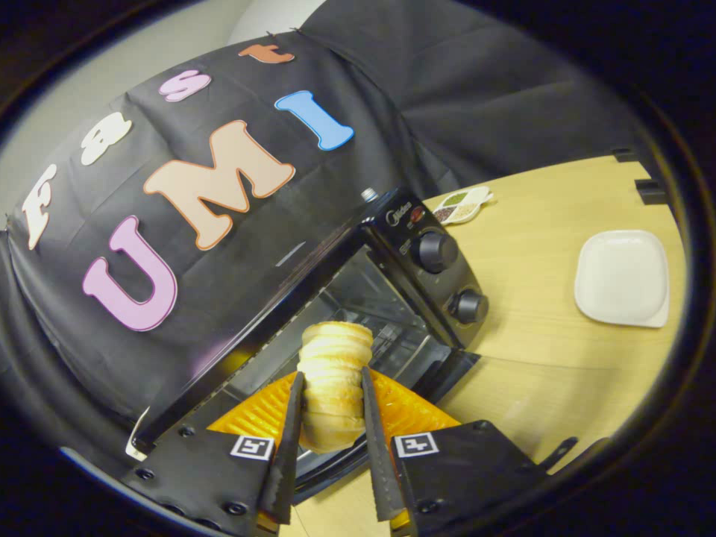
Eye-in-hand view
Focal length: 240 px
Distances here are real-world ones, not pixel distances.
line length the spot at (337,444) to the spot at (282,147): 742 millimetres
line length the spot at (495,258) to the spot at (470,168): 720 millimetres
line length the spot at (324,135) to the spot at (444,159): 512 millimetres
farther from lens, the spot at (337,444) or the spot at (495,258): The spot at (495,258)
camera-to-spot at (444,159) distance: 877 millimetres
